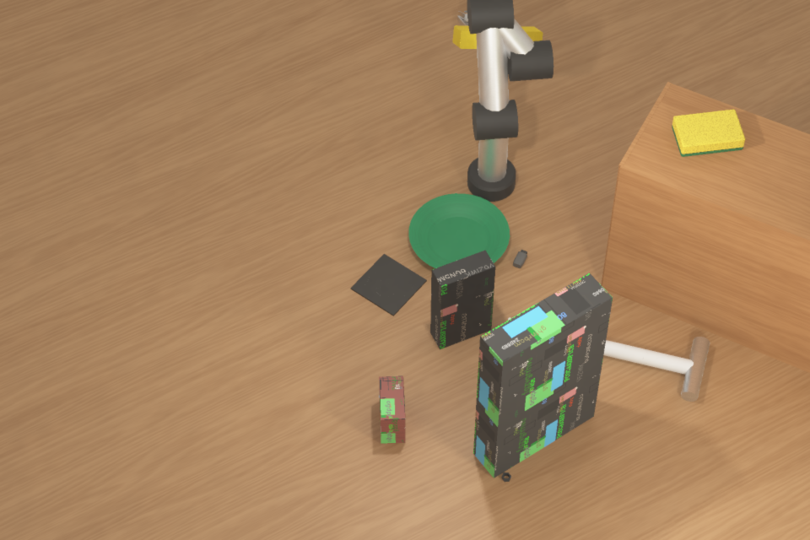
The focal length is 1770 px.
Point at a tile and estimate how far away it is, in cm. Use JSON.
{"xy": [388, 284], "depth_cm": 294.8}
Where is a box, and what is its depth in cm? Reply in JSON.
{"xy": [392, 409], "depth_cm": 272.2}
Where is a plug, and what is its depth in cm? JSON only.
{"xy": [520, 259], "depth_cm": 296.9}
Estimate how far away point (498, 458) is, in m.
2.688
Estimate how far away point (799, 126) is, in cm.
316.0
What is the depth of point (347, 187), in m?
3.076
